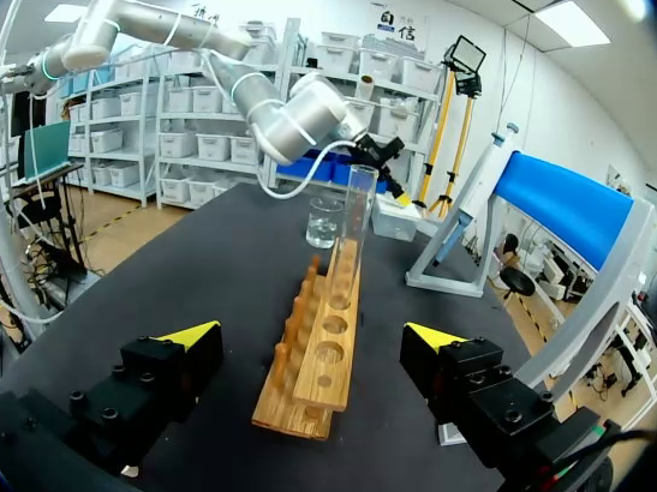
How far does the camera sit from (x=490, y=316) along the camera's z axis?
1.229ft

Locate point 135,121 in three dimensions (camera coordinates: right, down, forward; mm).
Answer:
(-2362, -1523, 2159)

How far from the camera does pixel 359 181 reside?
6.74 inches

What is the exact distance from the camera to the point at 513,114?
1.85 metres

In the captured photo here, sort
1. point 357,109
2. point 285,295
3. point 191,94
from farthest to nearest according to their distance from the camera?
point 191,94 → point 357,109 → point 285,295

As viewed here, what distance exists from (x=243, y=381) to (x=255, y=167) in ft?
5.75

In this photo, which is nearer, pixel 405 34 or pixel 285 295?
pixel 285 295

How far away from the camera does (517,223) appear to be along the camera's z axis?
217.2 centimetres

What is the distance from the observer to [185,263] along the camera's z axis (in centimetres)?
36.5

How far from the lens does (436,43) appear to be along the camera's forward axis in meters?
1.66

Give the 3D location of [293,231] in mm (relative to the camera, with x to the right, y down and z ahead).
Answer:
(-75, -32, 540)

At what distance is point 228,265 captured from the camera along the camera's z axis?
0.39 m

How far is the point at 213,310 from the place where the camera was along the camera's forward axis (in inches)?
11.65

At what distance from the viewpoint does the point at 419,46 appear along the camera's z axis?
1698 mm

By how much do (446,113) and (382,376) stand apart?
5.818 ft

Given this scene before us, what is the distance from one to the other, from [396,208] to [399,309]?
0.975ft

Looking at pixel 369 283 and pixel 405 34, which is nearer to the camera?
pixel 369 283

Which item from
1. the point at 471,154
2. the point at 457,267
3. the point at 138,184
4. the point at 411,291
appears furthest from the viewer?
the point at 138,184

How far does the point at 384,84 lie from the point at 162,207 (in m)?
2.34

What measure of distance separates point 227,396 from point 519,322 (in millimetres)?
2222

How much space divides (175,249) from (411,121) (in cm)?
174.3

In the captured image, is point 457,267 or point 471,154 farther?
point 471,154

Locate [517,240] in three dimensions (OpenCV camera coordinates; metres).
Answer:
(1.410, -0.027, 1.508)
